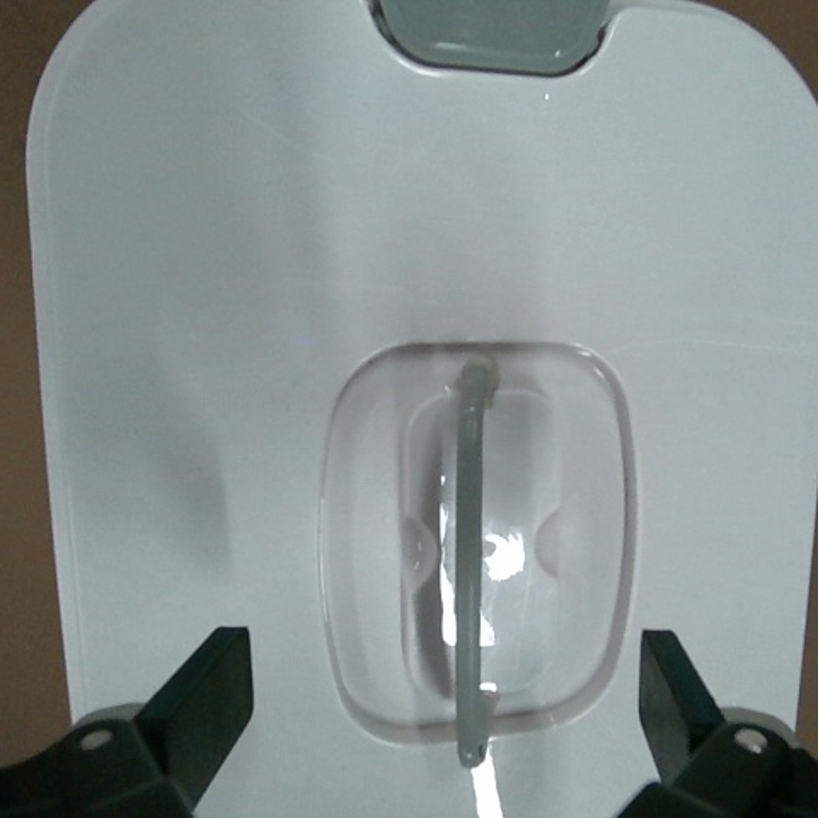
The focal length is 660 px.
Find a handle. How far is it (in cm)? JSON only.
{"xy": [479, 370], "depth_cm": 19.4}
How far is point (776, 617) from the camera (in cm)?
22.5
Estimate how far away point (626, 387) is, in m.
0.205
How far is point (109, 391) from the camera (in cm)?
17.5
